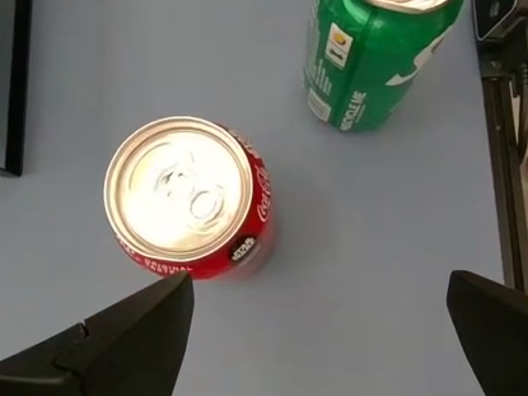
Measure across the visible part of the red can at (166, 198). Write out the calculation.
Physical size ≈ 6.1 cm
Edges: (104, 198), (271, 198)
Size in the image = 271 - 104 = 167 px
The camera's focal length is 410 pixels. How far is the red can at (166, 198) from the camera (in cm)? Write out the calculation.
Distance from the camera = focal length · physical size / size in the image = 410 · 6.1 / 167 = 15.0 cm
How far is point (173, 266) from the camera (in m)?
0.149
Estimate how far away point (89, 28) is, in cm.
28.5
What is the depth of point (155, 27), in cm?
28.6
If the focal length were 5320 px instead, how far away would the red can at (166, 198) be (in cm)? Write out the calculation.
Distance from the camera = focal length · physical size / size in the image = 5320 · 6.1 / 167 = 194.3 cm
